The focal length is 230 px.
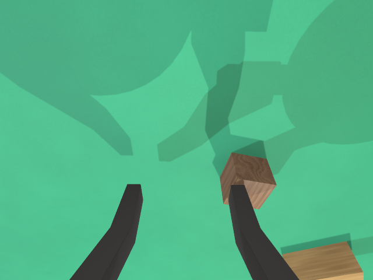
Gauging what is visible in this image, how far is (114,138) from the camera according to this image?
0.115 metres

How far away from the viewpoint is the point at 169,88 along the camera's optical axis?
98 mm

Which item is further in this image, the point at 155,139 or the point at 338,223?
the point at 338,223

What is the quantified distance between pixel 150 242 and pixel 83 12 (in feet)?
0.523

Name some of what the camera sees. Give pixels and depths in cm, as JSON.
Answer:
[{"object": "block", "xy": [325, 263], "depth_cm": 17.3}]

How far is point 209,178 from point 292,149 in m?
0.047

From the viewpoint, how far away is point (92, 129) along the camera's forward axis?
0.367ft

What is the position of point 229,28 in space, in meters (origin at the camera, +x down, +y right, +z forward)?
(-0.040, 0.016, 0.083)

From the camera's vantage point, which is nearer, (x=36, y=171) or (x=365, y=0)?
(x=365, y=0)

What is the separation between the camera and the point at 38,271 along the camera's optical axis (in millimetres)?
214

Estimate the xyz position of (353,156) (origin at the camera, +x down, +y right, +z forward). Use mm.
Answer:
(9, 88, 122)

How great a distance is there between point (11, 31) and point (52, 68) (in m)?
0.017

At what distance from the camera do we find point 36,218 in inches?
6.30

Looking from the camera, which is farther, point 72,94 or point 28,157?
point 28,157

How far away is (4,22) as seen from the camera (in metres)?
0.083

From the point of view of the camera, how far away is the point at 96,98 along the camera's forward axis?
3.99 inches

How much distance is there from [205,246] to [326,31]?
162mm

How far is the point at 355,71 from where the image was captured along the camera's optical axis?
0.093m
